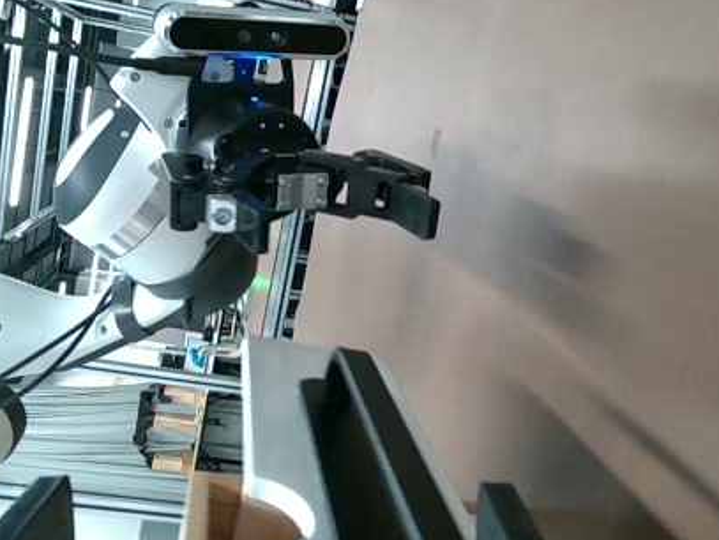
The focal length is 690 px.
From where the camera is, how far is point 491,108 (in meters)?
0.58

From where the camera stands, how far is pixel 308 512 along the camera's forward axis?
0.713 ft

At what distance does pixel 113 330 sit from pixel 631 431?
0.36m

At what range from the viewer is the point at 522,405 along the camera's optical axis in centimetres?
45.6

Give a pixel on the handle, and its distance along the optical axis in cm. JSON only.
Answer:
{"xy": [375, 498], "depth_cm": 19.9}

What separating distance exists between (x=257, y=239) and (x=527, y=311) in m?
0.20

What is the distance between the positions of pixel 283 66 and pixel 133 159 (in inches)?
4.08

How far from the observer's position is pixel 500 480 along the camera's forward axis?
468mm

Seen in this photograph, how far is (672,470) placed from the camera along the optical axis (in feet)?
1.03

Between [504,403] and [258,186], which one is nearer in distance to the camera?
[258,186]

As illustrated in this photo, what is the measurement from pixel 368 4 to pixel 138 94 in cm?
91.3

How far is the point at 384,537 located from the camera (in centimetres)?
18.7

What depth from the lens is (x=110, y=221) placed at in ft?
1.33

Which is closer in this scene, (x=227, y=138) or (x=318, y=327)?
(x=227, y=138)

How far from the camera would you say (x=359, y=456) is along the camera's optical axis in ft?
0.73

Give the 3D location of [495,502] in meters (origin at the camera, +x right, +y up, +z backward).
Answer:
(0.027, -0.047, -0.140)

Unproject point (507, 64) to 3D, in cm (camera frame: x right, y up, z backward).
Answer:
(12.0, 16.8, -55.7)

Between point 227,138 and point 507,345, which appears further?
point 507,345
